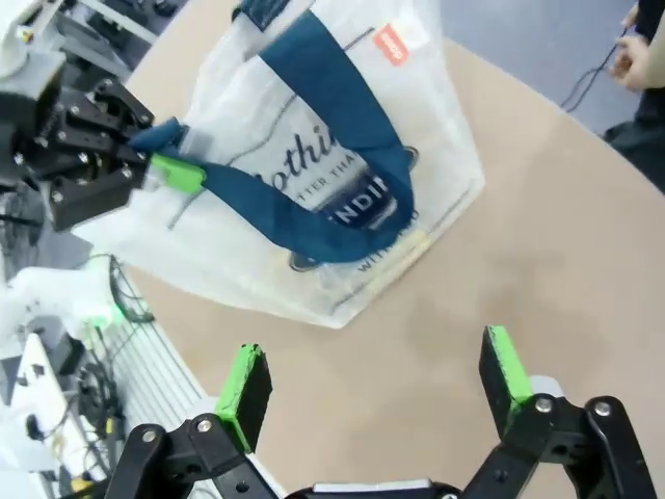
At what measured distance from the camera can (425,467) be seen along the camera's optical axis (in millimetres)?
386

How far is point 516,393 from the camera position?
9.4 cm

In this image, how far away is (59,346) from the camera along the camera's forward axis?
2.560 feet

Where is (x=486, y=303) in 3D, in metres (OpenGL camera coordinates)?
(0.176, -0.046, -0.391)

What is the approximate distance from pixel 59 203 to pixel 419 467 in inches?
16.94

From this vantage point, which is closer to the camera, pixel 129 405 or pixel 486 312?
pixel 486 312

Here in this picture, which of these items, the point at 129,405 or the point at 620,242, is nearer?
the point at 620,242

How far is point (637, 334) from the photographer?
30.6 centimetres

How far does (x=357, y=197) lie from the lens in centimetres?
26.5

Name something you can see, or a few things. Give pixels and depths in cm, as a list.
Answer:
- bag [312, 177]: 23.5 cm

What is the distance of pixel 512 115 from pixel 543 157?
0.225 feet

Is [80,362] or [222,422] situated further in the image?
[80,362]

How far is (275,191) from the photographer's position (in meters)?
0.229

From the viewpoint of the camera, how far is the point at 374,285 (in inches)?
16.42

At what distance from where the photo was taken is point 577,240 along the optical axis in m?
0.354

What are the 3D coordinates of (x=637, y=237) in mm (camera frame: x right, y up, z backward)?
(347, 26, -321)

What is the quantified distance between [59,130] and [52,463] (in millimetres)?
1107

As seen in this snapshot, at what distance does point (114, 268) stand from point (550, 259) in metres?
0.799
